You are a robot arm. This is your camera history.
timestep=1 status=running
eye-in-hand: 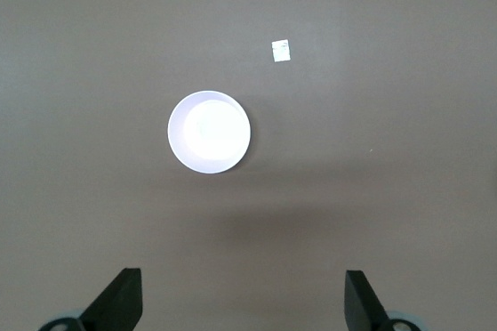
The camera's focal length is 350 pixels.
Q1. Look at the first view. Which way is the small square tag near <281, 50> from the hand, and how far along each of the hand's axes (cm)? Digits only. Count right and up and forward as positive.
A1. [3.1, 17.4, 36.5]

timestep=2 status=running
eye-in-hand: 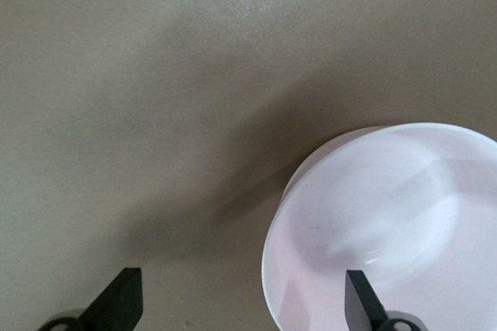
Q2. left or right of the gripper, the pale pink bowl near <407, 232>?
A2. right

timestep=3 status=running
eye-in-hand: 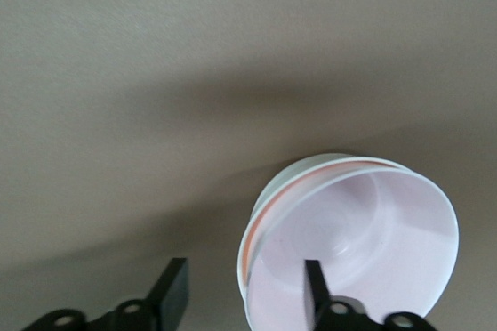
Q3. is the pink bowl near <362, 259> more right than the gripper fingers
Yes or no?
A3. yes

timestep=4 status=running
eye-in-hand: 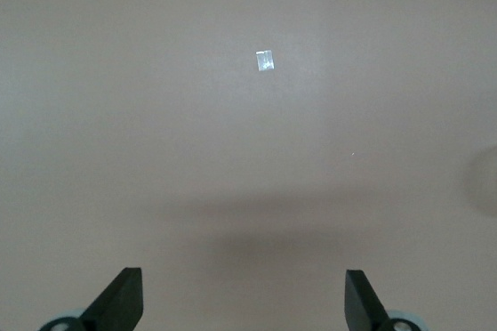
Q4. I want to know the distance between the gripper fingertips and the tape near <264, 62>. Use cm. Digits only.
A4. 42.6

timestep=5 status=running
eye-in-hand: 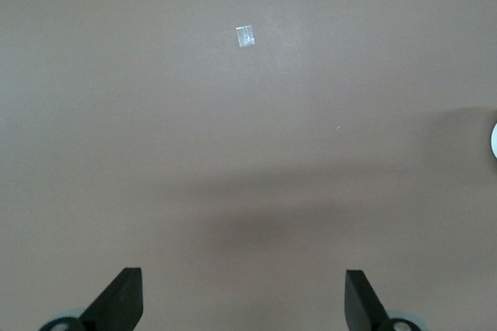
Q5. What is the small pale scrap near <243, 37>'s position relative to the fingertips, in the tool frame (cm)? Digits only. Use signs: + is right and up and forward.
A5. [-2.6, 19.7, 38.7]

